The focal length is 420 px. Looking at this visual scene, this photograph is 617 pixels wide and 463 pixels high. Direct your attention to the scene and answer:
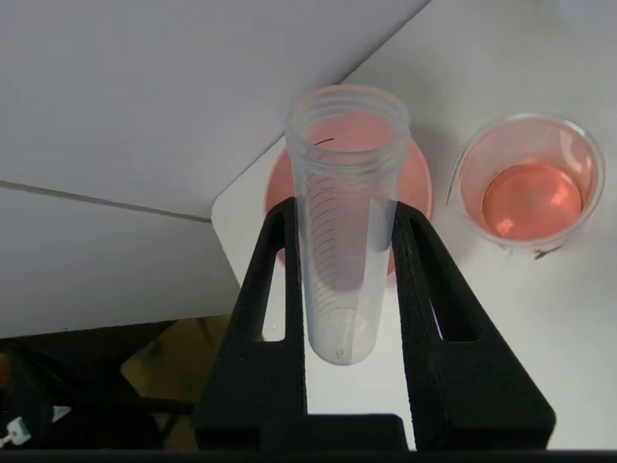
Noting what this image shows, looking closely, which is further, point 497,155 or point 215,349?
point 215,349

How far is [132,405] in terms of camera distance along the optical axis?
36.88 inches

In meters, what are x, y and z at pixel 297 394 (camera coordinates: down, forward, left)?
(0.028, 0.071, 0.002)

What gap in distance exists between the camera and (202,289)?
83.2 centimetres

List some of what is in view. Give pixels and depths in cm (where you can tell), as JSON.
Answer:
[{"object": "pink bowl", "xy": [416, 184], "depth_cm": 33.3}, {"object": "beaker", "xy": [529, 184]}]

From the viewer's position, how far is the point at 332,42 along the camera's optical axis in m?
0.38

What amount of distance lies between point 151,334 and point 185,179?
2.761ft

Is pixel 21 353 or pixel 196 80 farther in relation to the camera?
pixel 21 353

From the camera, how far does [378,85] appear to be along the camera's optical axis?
1.358 feet

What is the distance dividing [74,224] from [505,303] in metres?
0.41

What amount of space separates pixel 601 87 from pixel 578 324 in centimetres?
18.4

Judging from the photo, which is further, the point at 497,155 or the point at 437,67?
the point at 437,67

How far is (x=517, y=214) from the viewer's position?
0.34 metres

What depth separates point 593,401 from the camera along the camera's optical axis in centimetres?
30.2

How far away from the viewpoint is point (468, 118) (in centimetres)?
36.7

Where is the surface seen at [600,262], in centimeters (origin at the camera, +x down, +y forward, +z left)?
(2.3, 30.8, -21.9)

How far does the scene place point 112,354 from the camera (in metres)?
0.93

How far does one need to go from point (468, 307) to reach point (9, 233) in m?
0.43
